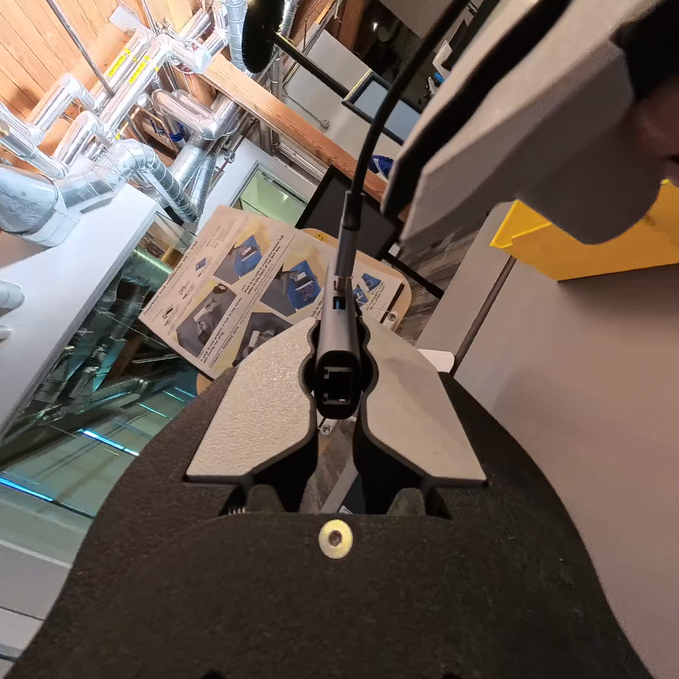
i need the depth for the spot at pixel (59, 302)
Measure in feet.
7.5 feet
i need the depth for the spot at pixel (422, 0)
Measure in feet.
15.2 feet
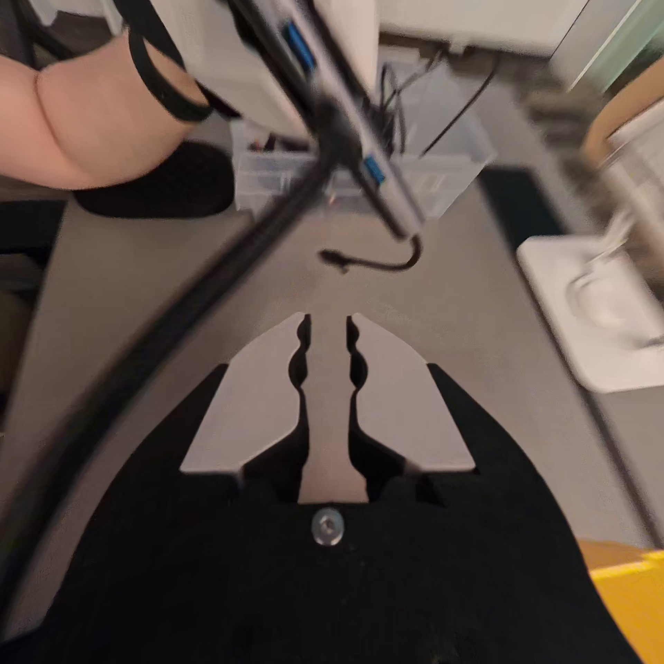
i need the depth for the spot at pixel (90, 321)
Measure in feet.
0.9 feet
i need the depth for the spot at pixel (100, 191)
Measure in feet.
1.1 feet
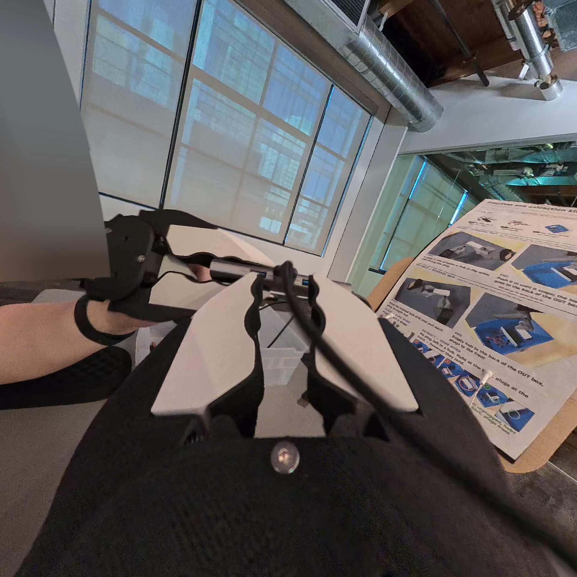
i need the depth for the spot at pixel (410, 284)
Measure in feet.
1.6 feet
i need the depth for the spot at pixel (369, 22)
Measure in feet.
6.8 feet
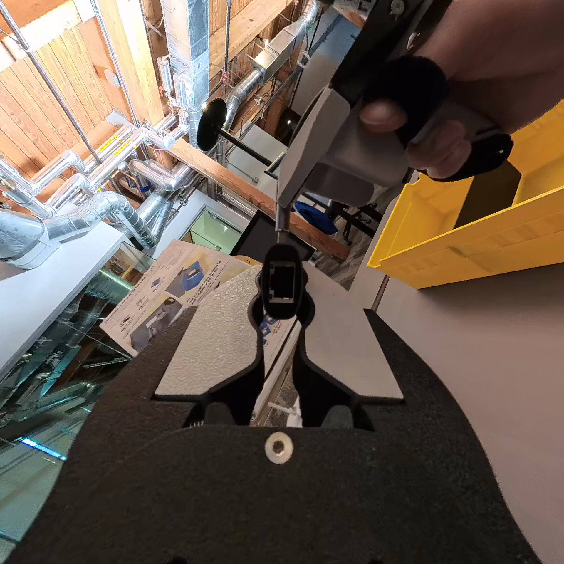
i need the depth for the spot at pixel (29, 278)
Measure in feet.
7.4 feet
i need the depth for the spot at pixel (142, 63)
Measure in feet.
7.2 feet
